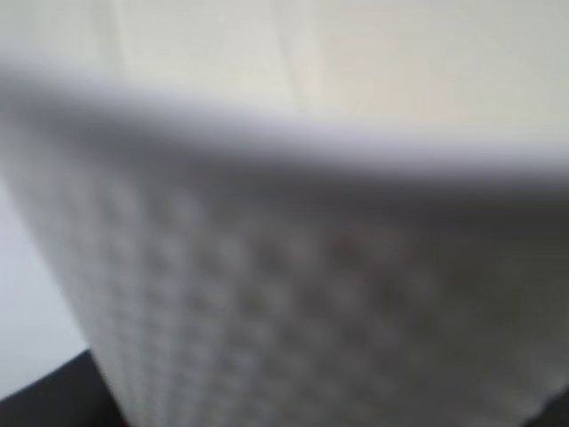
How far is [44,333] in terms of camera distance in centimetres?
26.3

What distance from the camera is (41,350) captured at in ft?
0.827
